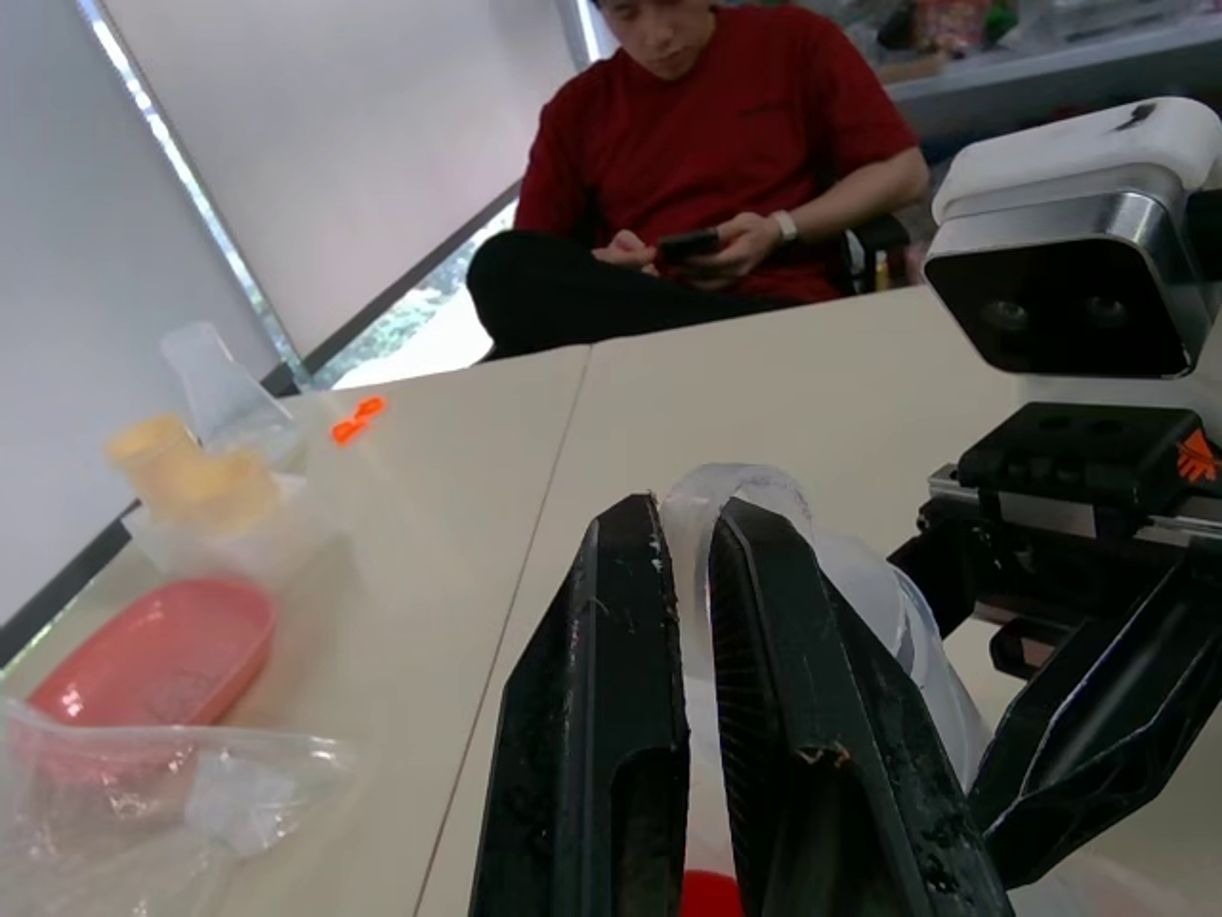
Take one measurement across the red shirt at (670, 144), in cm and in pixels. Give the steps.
Physical size: about 55.5 cm
Endpoints: (519, 207), (865, 64)
Size in the image = sqrt((865 - 519)^2 + (207 - 64)^2) = 374 px
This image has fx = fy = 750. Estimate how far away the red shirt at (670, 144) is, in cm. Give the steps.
Depth = focal length * physical size / size in the image = 750 * 55.5 / 374 = 111.3 cm
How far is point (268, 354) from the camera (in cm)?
99.8
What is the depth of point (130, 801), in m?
0.35
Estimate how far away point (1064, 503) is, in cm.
14.0
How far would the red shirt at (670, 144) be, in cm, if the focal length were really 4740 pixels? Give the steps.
Depth = focal length * physical size / size in the image = 4740 * 55.5 / 374 = 703.4 cm
